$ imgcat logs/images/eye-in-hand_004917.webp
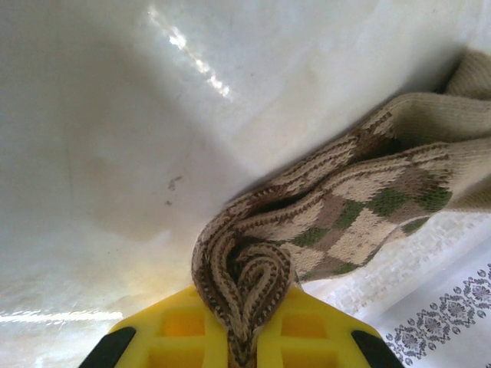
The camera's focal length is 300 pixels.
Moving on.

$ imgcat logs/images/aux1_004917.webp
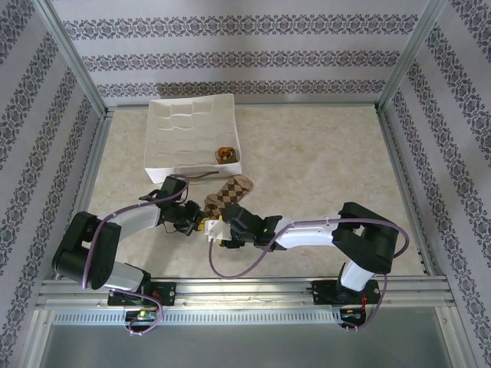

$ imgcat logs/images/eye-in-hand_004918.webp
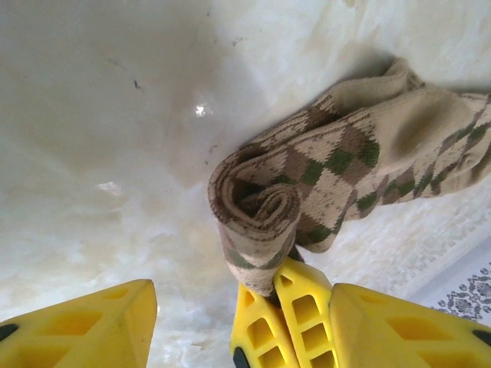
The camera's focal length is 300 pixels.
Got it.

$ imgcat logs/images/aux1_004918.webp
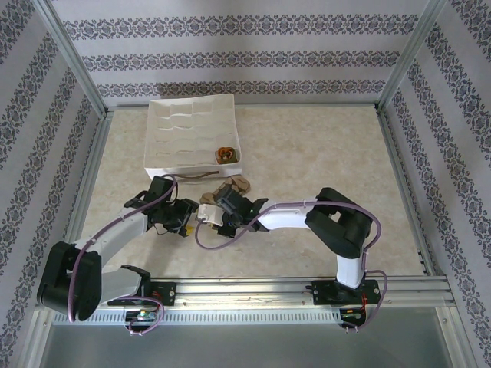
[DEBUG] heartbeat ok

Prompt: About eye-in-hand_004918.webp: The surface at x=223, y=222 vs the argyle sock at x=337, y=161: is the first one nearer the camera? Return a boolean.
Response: True

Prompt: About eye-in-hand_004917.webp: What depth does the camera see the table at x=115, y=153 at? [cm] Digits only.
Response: 5.1

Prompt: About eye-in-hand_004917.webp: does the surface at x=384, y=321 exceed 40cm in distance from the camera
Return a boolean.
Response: True

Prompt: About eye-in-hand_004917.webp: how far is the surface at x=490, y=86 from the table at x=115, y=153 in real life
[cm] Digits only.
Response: 9.3

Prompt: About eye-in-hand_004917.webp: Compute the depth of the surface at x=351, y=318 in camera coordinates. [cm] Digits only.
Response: 6.8

